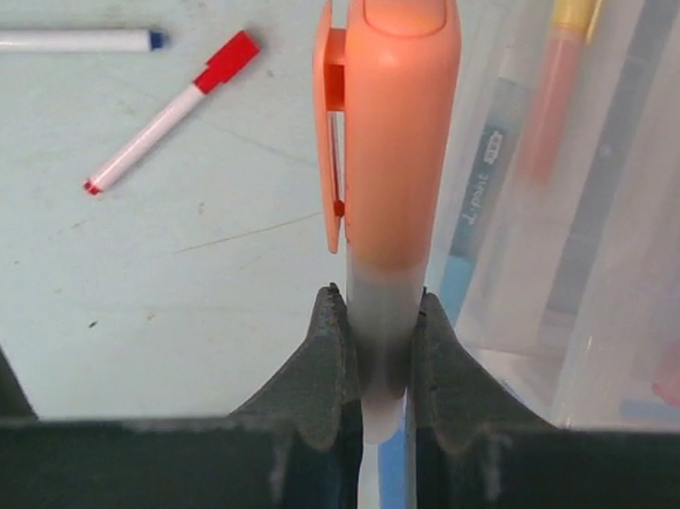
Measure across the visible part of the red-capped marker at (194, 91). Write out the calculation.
Real span ~ 10.5 cm
Edge pixels: (88, 191), (252, 38)
Span in pixels = sqrt((252 - 88)**2 + (191 - 38)**2) = 224 px
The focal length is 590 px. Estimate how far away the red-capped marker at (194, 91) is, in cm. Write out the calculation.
Distance = focal length * real span / span in pixels = 590 * 10.5 / 224 = 27.7 cm
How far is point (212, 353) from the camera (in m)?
0.321
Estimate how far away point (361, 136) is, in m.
0.078
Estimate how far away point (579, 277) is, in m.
0.283
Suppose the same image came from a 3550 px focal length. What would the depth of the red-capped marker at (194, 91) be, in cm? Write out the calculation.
Distance = focal length * real span / span in pixels = 3550 * 10.5 / 224 = 166.4 cm
